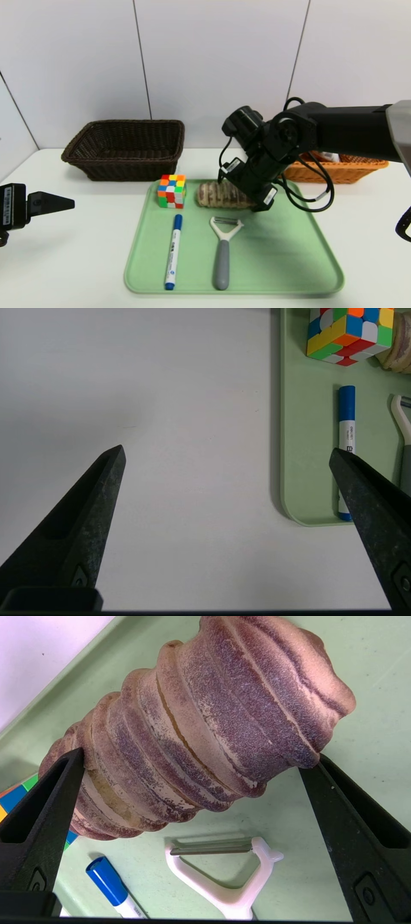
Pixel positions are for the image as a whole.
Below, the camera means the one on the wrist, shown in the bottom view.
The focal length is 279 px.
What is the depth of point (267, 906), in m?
0.173
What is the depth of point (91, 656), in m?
0.141
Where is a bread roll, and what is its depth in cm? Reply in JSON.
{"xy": [199, 723], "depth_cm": 8.2}
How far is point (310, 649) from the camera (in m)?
0.072
